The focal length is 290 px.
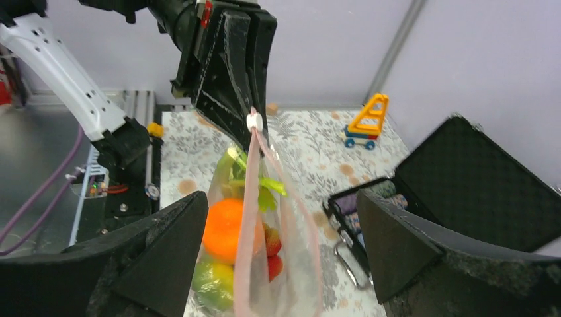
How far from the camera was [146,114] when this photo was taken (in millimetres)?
751

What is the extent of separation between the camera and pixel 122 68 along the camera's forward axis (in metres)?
0.74

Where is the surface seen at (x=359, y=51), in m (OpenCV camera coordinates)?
(0.236, -0.343, 0.882)

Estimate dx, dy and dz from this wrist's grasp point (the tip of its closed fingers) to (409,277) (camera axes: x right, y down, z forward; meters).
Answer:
(0.040, 0.017, -0.062)

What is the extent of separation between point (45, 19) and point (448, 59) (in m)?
0.85

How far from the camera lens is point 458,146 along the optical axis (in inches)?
24.60

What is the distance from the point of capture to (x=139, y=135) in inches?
20.93

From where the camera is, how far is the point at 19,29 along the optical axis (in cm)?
39.6

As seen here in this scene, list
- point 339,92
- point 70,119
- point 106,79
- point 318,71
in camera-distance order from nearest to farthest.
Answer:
1. point 70,119
2. point 106,79
3. point 318,71
4. point 339,92

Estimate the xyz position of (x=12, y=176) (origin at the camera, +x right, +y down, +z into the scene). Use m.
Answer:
(-0.539, 0.028, 0.563)

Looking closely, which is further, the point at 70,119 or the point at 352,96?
the point at 352,96

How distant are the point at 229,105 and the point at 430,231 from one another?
8.38 inches

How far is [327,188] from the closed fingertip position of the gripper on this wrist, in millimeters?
568

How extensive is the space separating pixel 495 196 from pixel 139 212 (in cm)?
71.6

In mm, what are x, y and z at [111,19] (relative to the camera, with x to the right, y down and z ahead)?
(-394, -327, 648)

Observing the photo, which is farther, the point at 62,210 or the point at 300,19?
the point at 300,19

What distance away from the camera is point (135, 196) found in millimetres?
578

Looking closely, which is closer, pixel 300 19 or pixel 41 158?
pixel 41 158

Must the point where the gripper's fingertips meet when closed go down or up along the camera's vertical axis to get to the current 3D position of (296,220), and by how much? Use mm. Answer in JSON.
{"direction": "down", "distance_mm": 26}

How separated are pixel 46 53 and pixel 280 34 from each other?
1.745 feet

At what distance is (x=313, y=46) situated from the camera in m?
0.83

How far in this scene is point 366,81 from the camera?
98.6 cm

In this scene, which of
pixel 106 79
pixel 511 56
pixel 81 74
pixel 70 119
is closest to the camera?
pixel 81 74

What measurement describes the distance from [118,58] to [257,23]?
643mm

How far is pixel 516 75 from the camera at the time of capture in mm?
590

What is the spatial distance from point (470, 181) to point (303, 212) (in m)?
0.55

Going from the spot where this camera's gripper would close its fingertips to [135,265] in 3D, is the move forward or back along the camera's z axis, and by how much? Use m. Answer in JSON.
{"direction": "back", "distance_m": 0.071}
